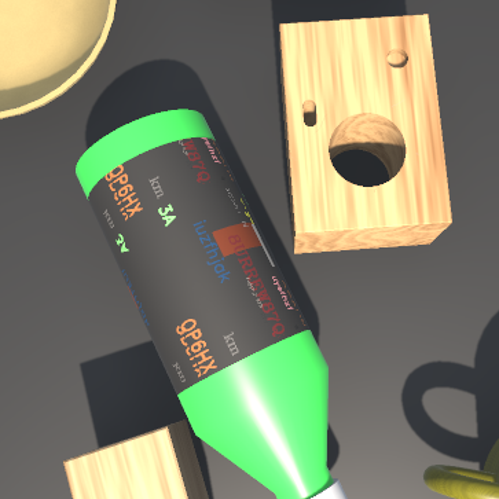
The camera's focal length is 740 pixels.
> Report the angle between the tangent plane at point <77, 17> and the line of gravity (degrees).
64 degrees
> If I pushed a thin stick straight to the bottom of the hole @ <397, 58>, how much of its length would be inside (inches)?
0.2 in
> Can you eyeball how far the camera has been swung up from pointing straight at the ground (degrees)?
10 degrees
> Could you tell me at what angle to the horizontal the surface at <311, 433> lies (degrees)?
46 degrees
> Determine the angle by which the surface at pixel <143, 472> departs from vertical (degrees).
90 degrees
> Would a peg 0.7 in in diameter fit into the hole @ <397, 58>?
No
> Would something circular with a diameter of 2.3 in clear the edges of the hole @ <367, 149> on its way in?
No
